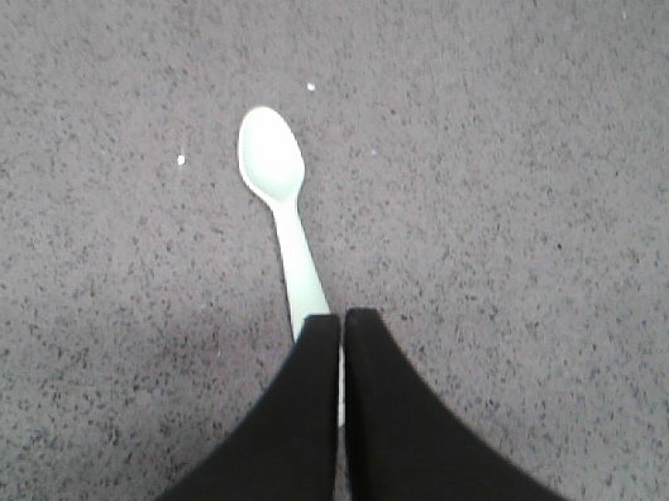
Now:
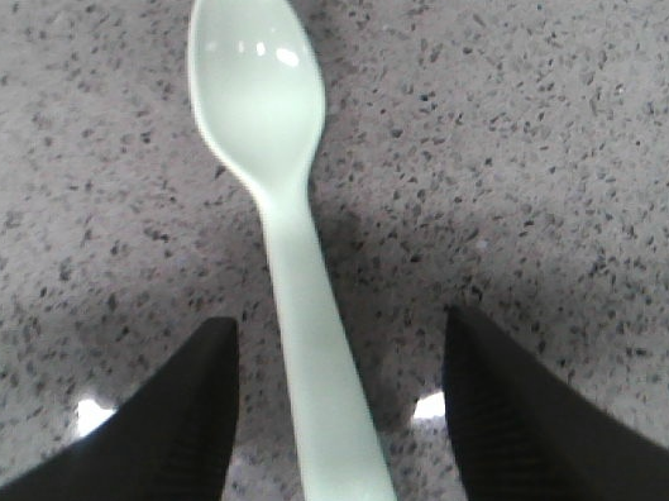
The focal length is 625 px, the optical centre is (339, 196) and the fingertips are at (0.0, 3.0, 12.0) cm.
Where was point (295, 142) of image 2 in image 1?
[290, 184]
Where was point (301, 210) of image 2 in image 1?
[293, 213]
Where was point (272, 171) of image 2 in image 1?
[278, 195]
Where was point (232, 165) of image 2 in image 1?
[258, 192]
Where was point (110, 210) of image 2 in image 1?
[193, 218]
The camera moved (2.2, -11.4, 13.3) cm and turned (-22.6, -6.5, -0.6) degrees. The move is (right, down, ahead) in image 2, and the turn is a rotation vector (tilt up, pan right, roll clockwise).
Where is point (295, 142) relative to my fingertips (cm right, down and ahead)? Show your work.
Match in image 1: (290, 184)
Lens distortion: small
Corrected for the turn = (290, 184) rotated by (22.6, 6.5, 0.6) degrees = (362, -78)
Parallax in y = -78 − 142 = -220 px
Pixels from centre = -78 − 196 = -274 px
Depth = (focal length × move down − pixels from centre × move ahead) ÷ parallax = (625 × (-11.4) − (-274) × 13.3) ÷ (-220) = (-7125 − (-3644.2)) ÷ (-220) = -3480.8 ÷ (-220) = 15.8 cm
Right of the camera = (x − centre x) × depth ÷ focal length = (295 − 339) × 15.8 ÷ 625 = -1.1 cm
Down from the camera = (y − centre y) × depth ÷ focal length = (142 − 196) × 15.8 ÷ 625 = -1.4 cm
From the fingertips = (right, down, depth) − fingertips = (-1.1, -1.4, 15.8) − (0.0, 3.0, 12.0) = (-1.1, -4.4, 3.8) cm
Between the fingers? no
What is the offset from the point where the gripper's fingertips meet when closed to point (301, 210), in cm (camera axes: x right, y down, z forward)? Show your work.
Match in image 1: (293, 213)
Lens distortion: small
Corrected for the turn = (293, 213) rotated by (22.6, 6.5, 0.6) degrees = (365, -45)
Parallax in y = -45 − 210 = -255 px
Pixels from centre = -45 − 196 = -241 px
Depth = (focal length × move down − pixels from centre × move ahead) ÷ parallax = (625 × (-11.4) − (-241) × 13.3) ÷ (-255) = (-7125 − (-3205.3)) ÷ (-255) = -3919.7 ÷ (-255) = 15.4 cm
Right of the camera = (x − centre x) × depth ÷ focal length = (301 − 339) × 15.4 ÷ 625 = -0.9 cm
Down from the camera = (y − centre y) × depth ÷ focal length = (210 − 196) × 15.4 ÷ 625 = 0.3 cm
From the fingertips = (right, down, depth) − fingertips = (-0.9, 0.3, 15.4) − (0.0, 3.0, 12.0) = (-0.9, -2.7, 3.4) cm
Between the fingers? no
